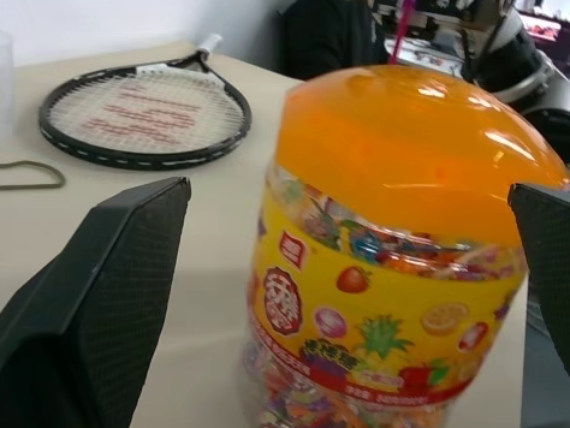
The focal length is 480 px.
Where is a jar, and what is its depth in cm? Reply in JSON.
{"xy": [398, 237], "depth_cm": 17.9}
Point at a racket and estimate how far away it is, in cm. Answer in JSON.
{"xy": [146, 114], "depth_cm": 62.5}
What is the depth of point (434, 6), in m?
0.249
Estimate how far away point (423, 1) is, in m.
0.246
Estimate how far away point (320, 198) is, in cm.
19.2
